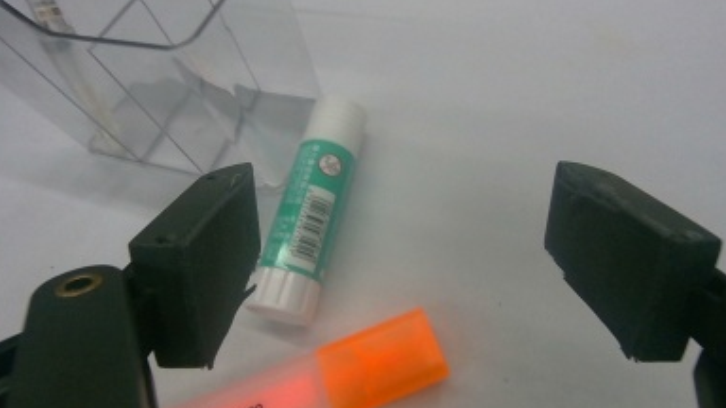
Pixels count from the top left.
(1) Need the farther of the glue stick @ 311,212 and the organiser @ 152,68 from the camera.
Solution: The glue stick, by depth.
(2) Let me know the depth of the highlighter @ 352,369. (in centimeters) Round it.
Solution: Looks like 13 cm.
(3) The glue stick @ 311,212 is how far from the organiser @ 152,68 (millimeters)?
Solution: Around 71 mm, point to point.
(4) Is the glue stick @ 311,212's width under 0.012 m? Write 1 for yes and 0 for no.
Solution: 0
